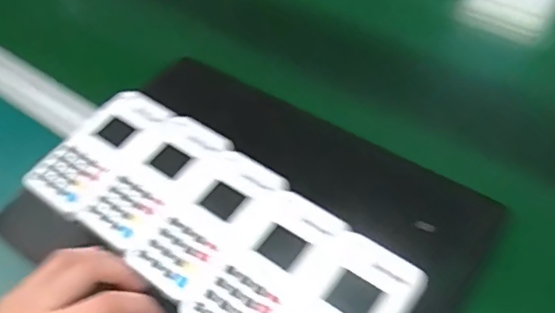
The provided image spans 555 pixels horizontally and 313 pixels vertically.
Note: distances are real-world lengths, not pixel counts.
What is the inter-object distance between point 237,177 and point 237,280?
8.6 cm

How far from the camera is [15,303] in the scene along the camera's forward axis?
38.1cm

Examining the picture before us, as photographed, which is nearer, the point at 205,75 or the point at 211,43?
the point at 205,75

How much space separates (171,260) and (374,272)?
0.486ft

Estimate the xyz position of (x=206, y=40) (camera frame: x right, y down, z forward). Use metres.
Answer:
(-0.171, -0.278, 1.343)

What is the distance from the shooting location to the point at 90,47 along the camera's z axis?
1.356 meters

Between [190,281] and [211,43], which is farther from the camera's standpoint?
[211,43]

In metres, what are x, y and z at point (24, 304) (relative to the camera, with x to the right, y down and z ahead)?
(-0.170, 0.099, 0.375)

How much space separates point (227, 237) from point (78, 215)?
127 mm

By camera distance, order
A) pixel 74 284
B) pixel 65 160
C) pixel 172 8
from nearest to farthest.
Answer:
pixel 74 284 < pixel 65 160 < pixel 172 8

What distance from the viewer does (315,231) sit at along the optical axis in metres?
0.412

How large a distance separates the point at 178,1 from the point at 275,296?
100.7 centimetres

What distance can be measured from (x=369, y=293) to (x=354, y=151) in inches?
5.41

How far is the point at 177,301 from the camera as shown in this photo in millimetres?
393

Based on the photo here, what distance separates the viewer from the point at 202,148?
0.470 meters

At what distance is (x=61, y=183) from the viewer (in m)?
0.468

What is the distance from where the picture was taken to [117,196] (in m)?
0.451

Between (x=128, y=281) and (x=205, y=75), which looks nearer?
(x=128, y=281)

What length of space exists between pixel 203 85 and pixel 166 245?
0.190 m

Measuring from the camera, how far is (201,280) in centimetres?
39.8

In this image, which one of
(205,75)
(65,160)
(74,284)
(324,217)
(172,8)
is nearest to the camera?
(74,284)

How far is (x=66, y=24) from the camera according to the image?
51.23 inches

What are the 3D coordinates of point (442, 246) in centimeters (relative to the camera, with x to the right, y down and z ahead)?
(12.6, 6.9, 42.7)
